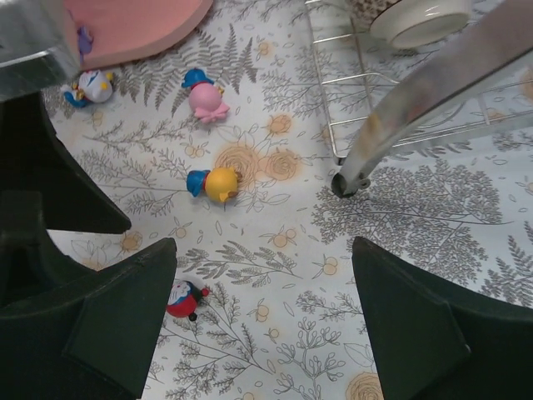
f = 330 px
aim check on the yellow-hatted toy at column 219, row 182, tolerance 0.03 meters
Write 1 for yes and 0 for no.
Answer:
0
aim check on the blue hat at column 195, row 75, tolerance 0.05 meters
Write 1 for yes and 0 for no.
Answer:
0
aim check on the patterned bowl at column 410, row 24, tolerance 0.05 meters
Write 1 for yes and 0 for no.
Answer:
0
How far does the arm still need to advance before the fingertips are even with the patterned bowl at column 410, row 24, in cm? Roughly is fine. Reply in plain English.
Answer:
Moving straight along its axis, the tool tip reaches the level of the patterned bowl at column 410, row 24 after 15 centimeters.
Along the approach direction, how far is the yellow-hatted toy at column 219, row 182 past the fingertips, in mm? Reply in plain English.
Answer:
Along the gripper's pointing direction, the yellow-hatted toy at column 219, row 182 lies ahead of the fingertips by 105 millimeters.
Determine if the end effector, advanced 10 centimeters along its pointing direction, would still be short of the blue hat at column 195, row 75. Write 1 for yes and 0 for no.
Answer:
1
